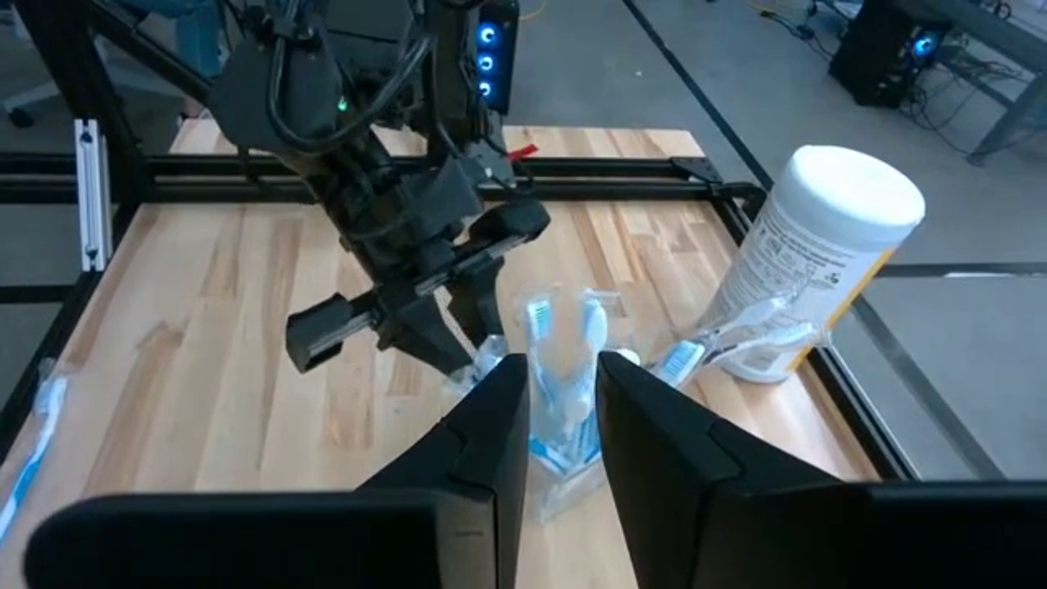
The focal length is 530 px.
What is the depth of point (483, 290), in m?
0.335
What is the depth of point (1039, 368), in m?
1.801
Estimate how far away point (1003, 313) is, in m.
1.973
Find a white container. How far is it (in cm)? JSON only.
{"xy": [841, 213], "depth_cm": 39.6}
